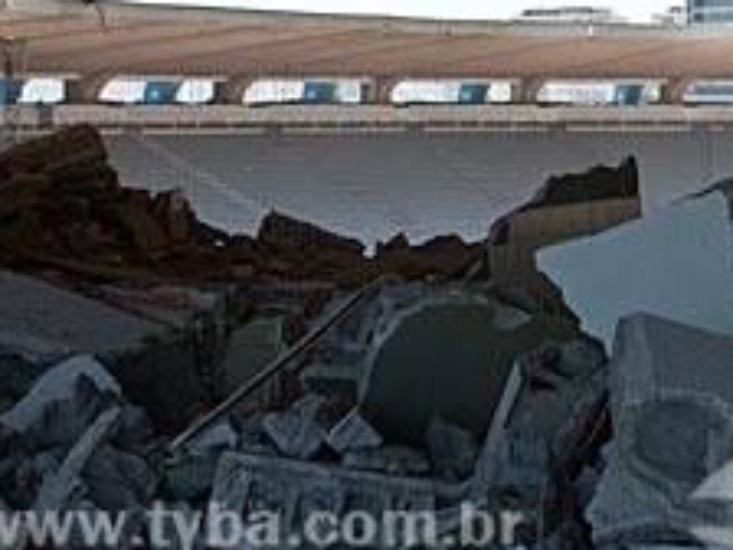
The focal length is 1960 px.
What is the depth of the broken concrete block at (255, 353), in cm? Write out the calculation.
Edges: (285, 315), (227, 392)
Real span ≈ 40.0 cm
Span in the image = √((285 − 227)² + (392 − 315)²) = 96 px
Depth = focal length × real span / span in the image = 1960 × 40.0 / 96 = 816.7 cm
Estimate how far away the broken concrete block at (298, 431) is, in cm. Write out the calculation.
Edges: (261, 427), (327, 427)
Real span ≈ 21.6 cm
Span in the image = 327 − 261 = 66 px
Depth = focal length × real span / span in the image = 1960 × 21.6 / 66 = 641.5 cm
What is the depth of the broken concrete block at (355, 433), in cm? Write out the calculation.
Edges: (348, 412), (380, 447)
Real span ≈ 15.4 cm
Span in the image = √((380 − 348)² + (447 − 412)²) = 47 px
Depth = focal length × real span / span in the image = 1960 × 15.4 / 47 = 642.2 cm
